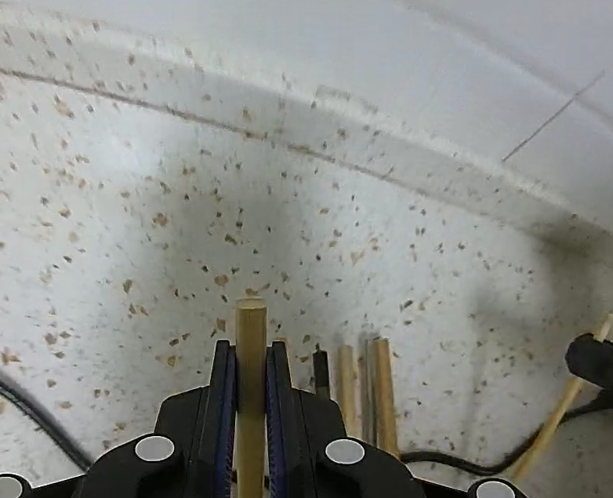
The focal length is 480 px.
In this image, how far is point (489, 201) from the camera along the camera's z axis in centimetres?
35.9

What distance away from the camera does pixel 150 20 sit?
0.251 m

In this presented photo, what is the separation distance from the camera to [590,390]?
354mm

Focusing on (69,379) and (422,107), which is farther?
(422,107)

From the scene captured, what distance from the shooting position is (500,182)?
13.30 inches

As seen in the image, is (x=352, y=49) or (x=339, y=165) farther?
(x=339, y=165)

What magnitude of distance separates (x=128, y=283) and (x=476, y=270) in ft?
0.807

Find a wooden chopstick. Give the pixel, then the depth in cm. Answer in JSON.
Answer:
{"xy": [251, 489], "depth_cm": 13.3}

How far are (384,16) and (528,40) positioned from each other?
0.086m

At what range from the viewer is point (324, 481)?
2.95 inches

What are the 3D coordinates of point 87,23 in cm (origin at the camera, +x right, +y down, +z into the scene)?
(-12.9, -13.8, 24.8)

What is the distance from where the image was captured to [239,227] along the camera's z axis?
287mm

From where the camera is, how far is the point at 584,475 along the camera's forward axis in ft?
1.044

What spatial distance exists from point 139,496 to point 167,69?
0.257 metres

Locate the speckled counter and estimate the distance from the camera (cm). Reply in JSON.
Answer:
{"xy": [67, 223], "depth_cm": 24.6}

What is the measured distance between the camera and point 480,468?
0.925ft

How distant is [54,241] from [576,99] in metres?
0.332

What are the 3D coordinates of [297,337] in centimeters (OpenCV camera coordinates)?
(-0.5, 5.0, 27.3)

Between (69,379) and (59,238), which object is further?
(59,238)
